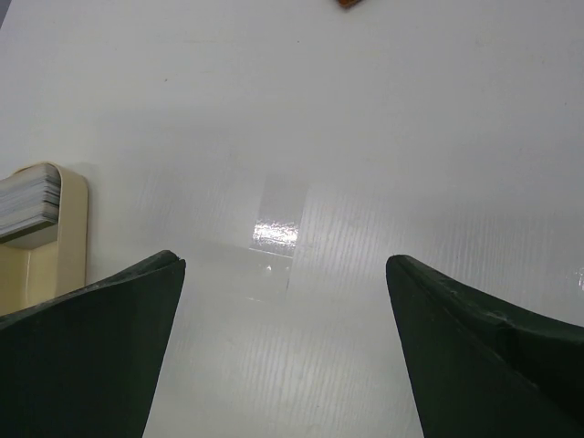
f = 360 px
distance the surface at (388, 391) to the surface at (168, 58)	18.0 in
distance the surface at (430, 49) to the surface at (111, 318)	15.1 in
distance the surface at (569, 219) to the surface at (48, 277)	21.6 in
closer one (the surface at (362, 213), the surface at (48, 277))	the surface at (362, 213)
